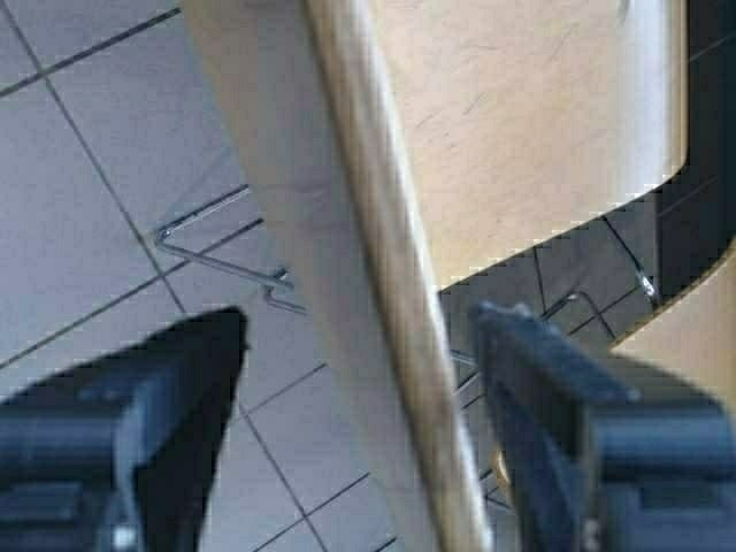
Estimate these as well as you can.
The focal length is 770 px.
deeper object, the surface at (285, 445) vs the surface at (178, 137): surface at (285, 445)
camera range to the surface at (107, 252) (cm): 91.7
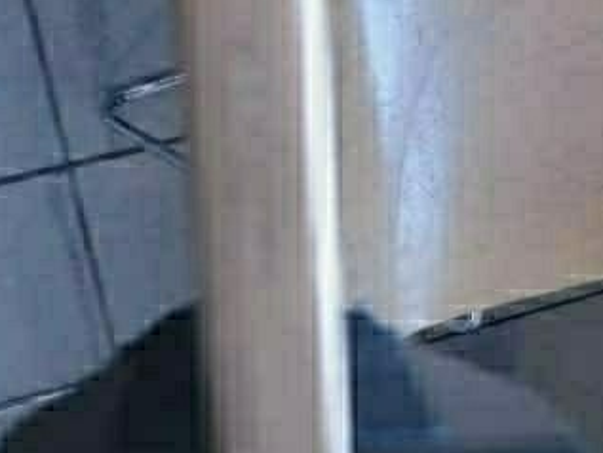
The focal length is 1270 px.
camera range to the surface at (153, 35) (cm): 93.4
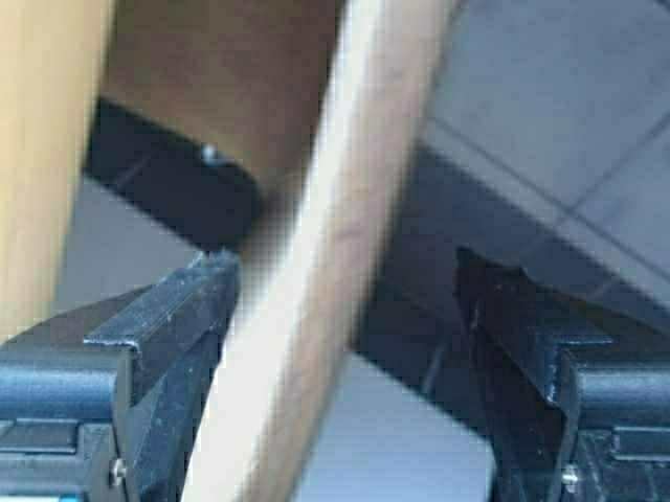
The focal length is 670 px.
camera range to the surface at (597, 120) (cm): 86.7
